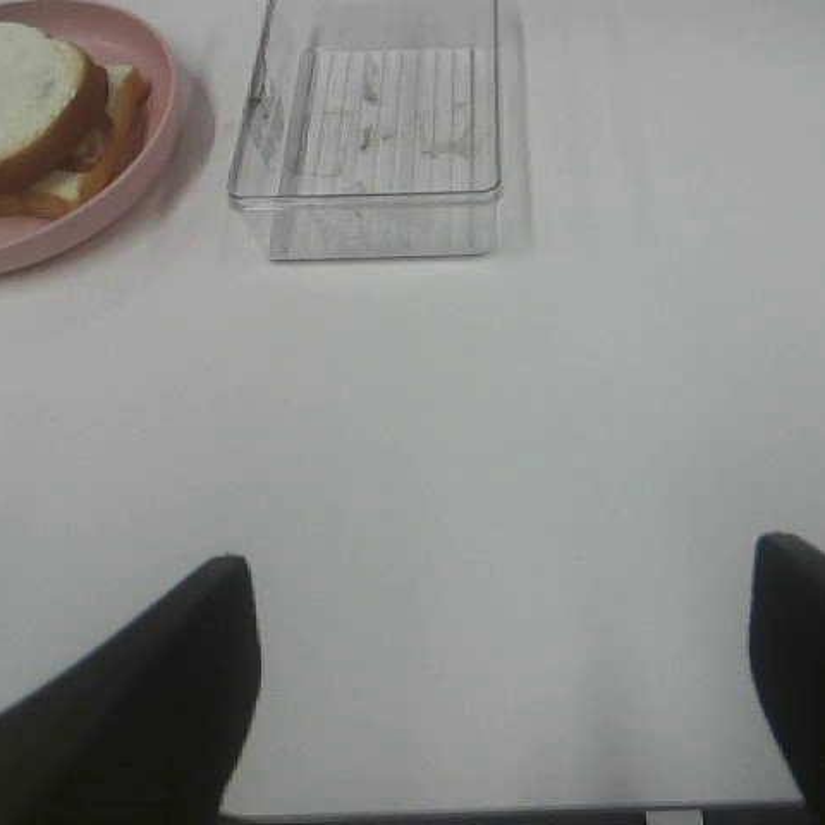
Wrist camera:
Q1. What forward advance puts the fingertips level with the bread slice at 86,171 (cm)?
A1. About 37.2 cm, forward only.

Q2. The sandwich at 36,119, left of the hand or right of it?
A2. The answer is left.

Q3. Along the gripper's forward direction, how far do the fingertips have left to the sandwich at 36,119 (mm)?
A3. 358 mm in the pointing direction.

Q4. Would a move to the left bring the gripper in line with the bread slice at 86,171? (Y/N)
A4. Y.

